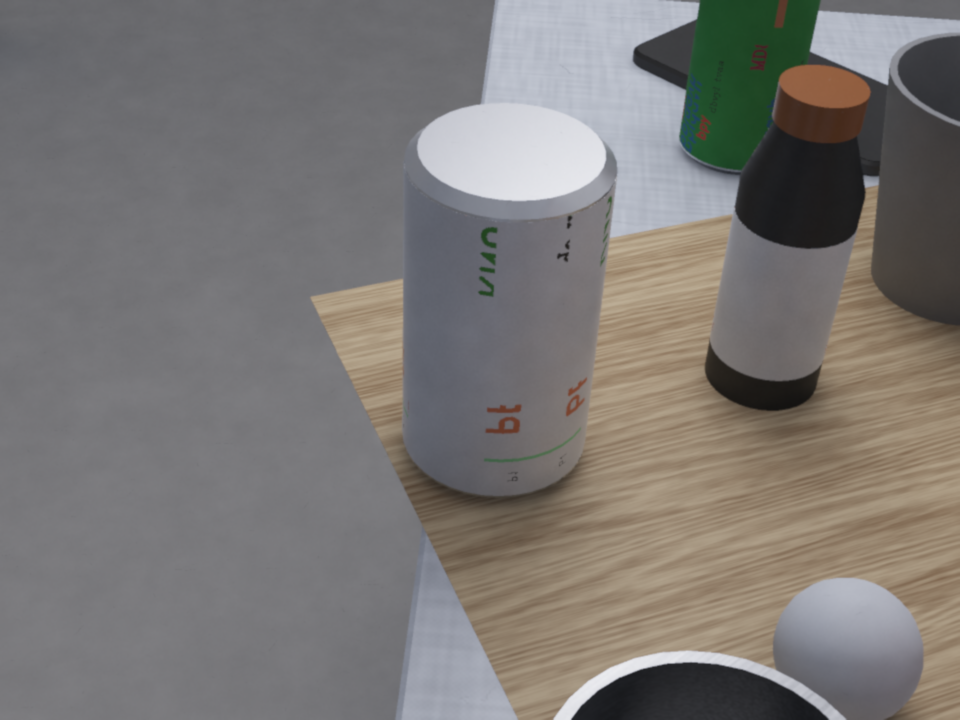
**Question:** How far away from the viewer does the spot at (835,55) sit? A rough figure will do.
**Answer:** 29 inches, roughly.

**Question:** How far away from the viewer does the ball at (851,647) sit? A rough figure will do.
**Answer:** 15 inches, roughly.

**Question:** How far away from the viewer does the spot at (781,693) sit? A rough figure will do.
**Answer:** 12 inches, roughly.

